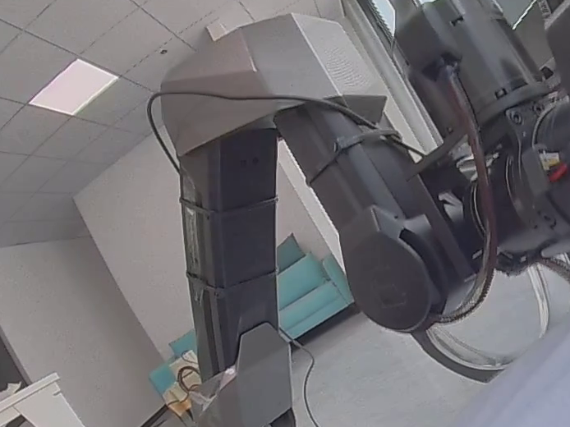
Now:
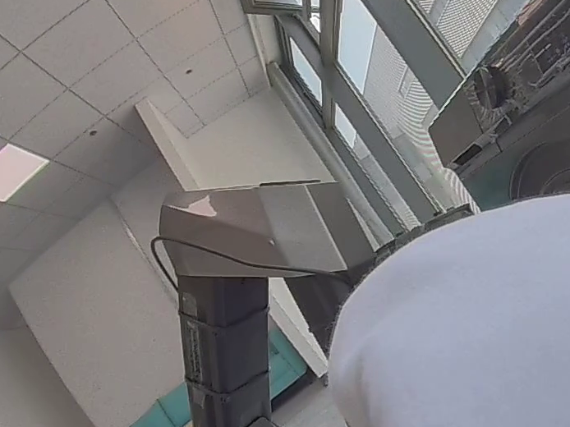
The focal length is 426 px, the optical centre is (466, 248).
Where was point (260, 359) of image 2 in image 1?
[265, 257]
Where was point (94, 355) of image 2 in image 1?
[152, 266]
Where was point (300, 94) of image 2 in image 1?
[373, 24]
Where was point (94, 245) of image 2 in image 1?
[160, 161]
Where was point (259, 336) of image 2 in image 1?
[264, 230]
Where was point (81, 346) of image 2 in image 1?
[140, 257]
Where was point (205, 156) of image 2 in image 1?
hidden
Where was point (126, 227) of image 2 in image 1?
hidden
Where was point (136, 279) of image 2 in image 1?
hidden
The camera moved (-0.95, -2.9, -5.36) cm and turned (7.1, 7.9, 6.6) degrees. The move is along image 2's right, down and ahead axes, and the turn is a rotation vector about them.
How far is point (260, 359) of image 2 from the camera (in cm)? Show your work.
In image 1: (265, 257)
Lens distortion: too large to triangulate
Estimated depth ≈ 33.2 cm
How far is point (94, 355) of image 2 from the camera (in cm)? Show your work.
In image 1: (152, 266)
Lens distortion: too large to triangulate
Estimated depth ≈ 361.5 cm
